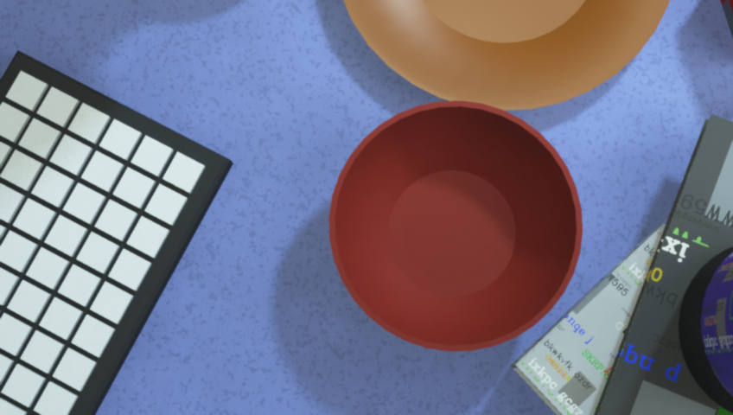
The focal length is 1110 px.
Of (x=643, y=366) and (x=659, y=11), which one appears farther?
(x=659, y=11)

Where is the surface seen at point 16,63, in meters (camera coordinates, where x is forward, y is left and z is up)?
(0.586, 0.186, 0.076)

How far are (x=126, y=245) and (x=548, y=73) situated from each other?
9.34 inches

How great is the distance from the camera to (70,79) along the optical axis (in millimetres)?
585

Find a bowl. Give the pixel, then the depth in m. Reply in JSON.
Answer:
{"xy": [455, 226], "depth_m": 0.577}

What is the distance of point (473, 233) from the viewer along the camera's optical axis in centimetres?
57.6

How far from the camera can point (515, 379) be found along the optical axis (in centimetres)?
56.8

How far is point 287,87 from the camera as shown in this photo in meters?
0.59

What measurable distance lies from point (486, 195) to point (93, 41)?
22.9 cm

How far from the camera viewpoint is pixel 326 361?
0.57 metres

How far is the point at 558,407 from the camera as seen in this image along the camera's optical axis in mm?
539

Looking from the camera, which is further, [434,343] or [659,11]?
[659,11]

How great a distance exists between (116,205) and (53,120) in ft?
0.19

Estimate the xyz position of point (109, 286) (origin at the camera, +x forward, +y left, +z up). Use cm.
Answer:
(56.3, 13.1, -4.0)

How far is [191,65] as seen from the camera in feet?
1.96

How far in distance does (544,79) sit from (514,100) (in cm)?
2.0

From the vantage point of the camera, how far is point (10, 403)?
0.56m
